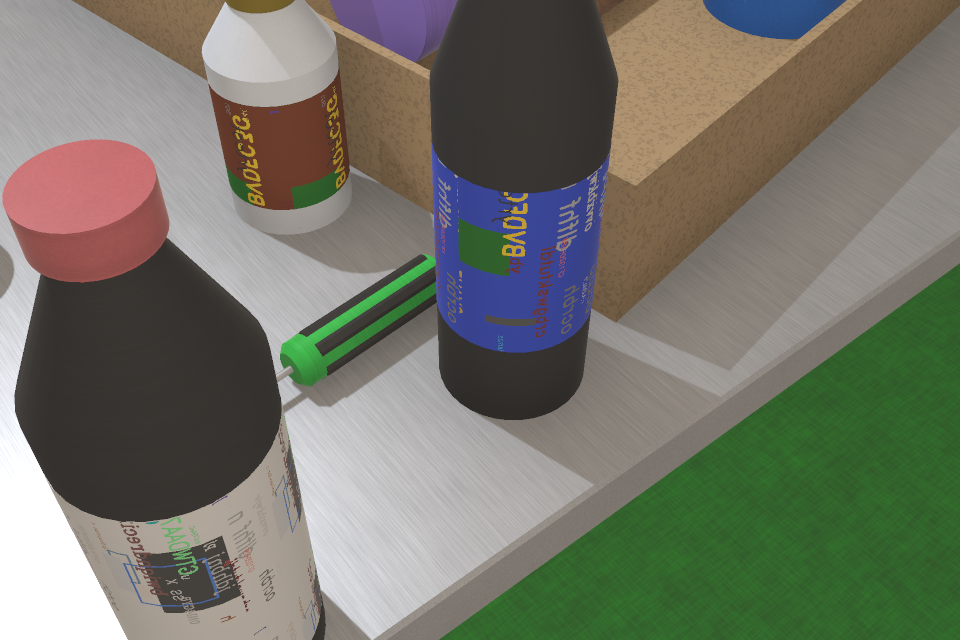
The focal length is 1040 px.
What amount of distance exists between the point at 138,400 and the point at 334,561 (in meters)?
0.158

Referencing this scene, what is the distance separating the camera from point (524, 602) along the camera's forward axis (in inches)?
49.18

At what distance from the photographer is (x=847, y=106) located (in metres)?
0.555

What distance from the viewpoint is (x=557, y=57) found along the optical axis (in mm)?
303

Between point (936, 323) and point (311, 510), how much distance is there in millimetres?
1406

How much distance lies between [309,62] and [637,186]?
0.146m

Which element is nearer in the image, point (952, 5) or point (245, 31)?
point (245, 31)

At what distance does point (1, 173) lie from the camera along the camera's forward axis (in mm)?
516

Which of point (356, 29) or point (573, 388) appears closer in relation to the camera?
point (573, 388)

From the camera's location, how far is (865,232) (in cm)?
48.9

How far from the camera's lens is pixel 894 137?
0.541 metres

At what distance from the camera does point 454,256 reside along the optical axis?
36.1 centimetres

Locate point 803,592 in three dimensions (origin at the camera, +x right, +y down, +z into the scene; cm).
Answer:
(39.0, 32.9, 126.1)

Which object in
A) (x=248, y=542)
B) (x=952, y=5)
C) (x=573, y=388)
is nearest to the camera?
(x=248, y=542)

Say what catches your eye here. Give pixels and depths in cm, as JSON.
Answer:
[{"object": "screwdriver", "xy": [359, 322], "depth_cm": 42.0}]

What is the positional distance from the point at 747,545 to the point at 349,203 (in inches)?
37.71

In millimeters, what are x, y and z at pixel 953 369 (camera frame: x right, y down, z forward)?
(683, 71, 1508)

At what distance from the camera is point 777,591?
4.139 feet
